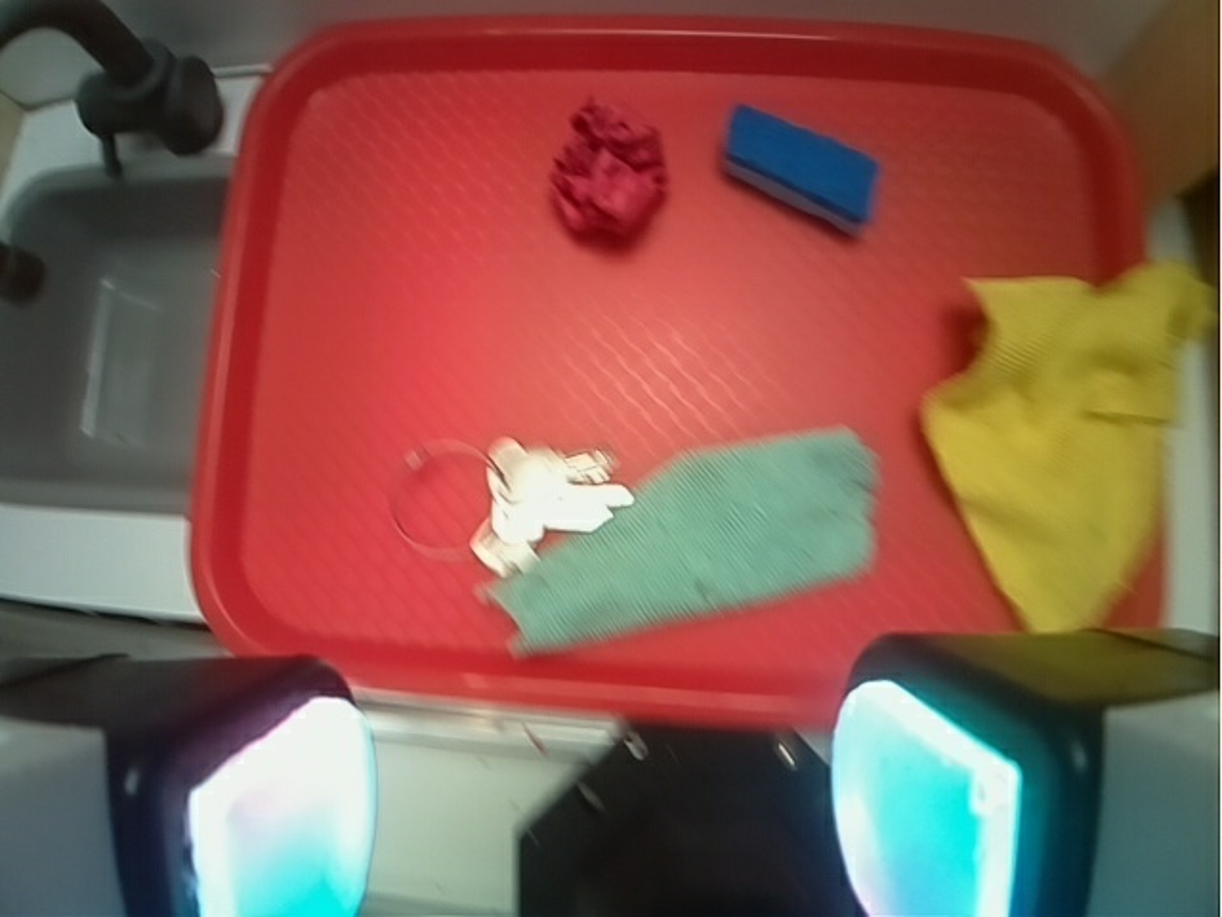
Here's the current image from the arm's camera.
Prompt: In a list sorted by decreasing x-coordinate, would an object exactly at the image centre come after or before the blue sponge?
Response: After.

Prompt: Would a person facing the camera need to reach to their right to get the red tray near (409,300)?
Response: Yes.

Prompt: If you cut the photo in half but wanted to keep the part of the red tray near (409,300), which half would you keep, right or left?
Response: Left.

